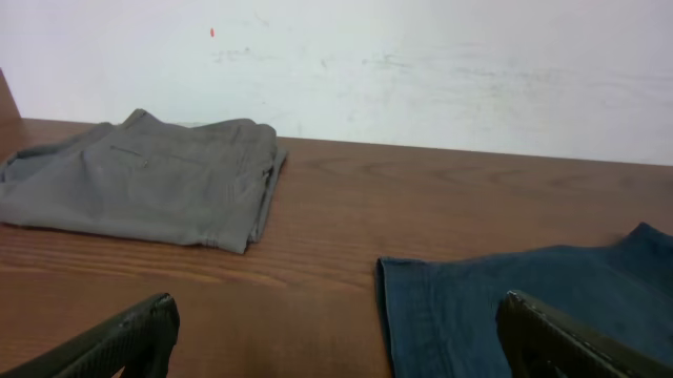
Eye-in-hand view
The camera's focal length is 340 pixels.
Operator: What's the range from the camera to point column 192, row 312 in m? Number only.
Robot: 0.286
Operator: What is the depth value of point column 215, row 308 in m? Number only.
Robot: 0.292
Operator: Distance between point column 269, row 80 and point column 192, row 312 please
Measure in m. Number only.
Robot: 0.386
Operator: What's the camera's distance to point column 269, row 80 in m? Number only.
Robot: 0.551
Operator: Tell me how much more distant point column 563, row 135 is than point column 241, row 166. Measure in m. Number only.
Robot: 0.159
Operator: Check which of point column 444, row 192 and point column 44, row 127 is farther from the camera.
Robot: point column 44, row 127
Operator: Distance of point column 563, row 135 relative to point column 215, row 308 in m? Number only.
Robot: 0.627
